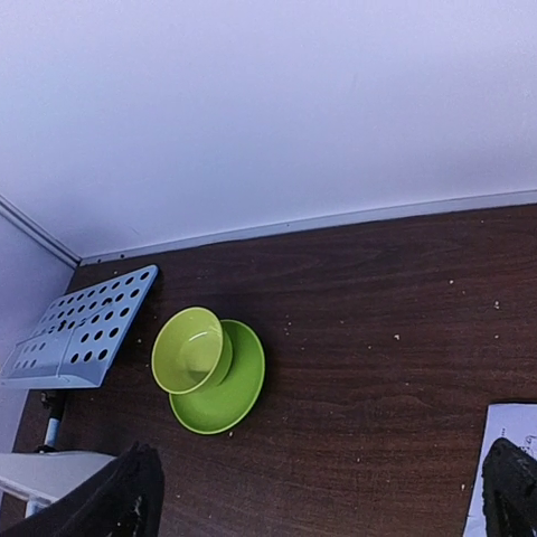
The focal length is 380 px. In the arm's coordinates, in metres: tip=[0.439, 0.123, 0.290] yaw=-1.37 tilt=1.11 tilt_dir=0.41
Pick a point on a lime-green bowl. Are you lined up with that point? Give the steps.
Lime-green bowl: pixel (191, 357)
Spot straight below the gripper: (439, 492)
Offset right in the image ≈ -0.292 m
Offset up in the image ≈ 0.182 m
Image right, in the arm's axes = (cos(yaw), sin(yaw)) = (cos(-1.37), sin(-1.37)) = (0.199, -0.980)
Image up, in the arm's axes = (-sin(yaw), cos(yaw)) = (0.980, 0.199)
Move = offset right × image right + offset up × image up = -0.292 × (0.199, -0.980) + 0.182 × (0.980, 0.199) = (0.120, 0.322) m
Target = tip + move = (0.439, 0.123) + (0.120, 0.322) = (0.559, 0.445) m
Length of the move = √(0.120² + 0.322²) = 0.344 m
Lined up (within 0.02 m)? 0.344 ≥ 0.02, so no
